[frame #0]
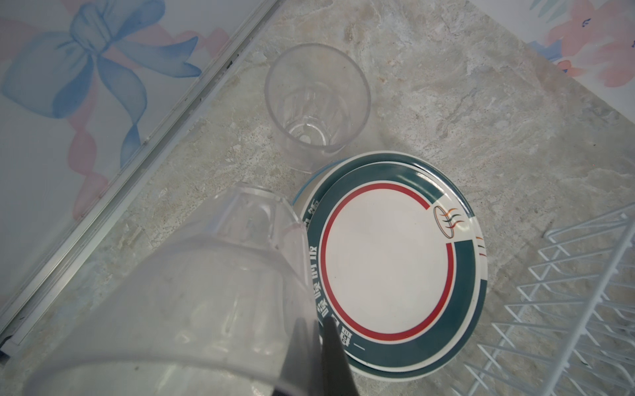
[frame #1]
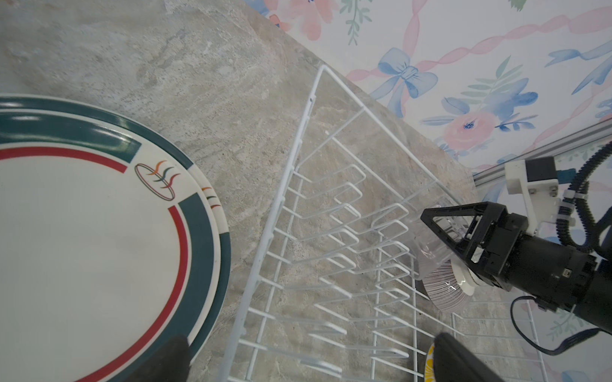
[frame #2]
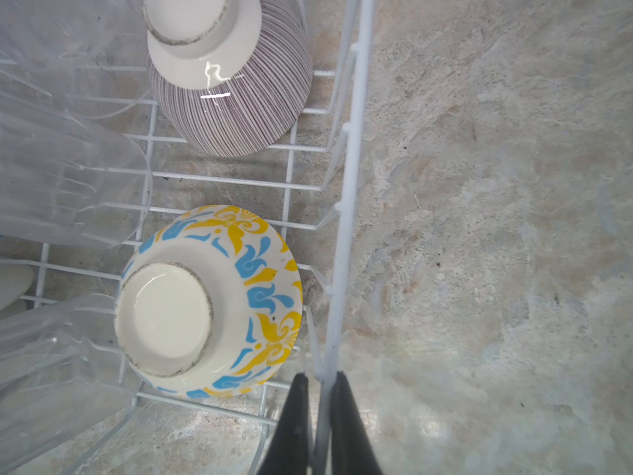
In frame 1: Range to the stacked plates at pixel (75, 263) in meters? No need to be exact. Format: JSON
{"result_m": 0.16}

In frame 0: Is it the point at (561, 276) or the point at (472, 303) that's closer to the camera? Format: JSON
{"result": "point at (472, 303)"}

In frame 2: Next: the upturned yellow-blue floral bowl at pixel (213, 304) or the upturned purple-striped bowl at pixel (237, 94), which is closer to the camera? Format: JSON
{"result": "upturned yellow-blue floral bowl"}

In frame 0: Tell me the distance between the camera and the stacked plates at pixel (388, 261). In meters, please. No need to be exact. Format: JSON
{"result_m": 0.22}

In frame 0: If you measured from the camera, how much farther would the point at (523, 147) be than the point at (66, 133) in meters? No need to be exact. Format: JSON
{"result_m": 0.12}

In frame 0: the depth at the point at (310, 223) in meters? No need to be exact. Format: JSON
{"result_m": 0.20}

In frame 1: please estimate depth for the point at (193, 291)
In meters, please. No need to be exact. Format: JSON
{"result_m": 0.19}

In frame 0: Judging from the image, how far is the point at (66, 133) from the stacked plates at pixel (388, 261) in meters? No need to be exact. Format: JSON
{"result_m": 0.31}

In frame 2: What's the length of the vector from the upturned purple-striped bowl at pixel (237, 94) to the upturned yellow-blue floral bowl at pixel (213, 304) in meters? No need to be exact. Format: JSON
{"result_m": 0.11}

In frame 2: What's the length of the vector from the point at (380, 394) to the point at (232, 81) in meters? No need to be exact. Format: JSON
{"result_m": 0.21}

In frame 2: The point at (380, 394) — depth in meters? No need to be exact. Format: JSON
{"result_m": 0.19}

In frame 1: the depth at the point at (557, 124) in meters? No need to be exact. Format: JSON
{"result_m": 0.64}

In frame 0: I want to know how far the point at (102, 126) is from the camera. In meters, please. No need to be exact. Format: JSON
{"result_m": 0.21}

